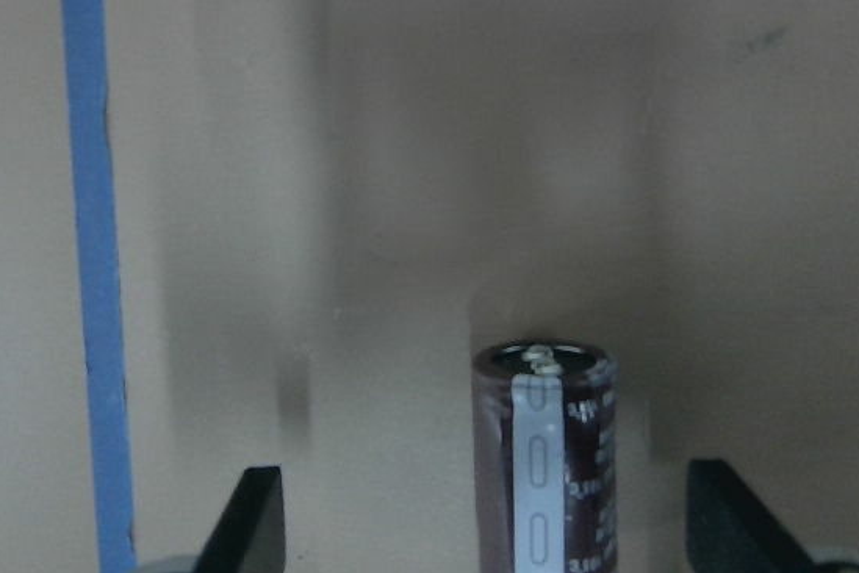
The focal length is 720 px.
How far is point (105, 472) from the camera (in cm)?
17.9
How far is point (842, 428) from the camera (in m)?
0.167
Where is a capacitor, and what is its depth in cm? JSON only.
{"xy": [542, 395], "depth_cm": 14.2}
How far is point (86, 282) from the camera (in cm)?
17.4
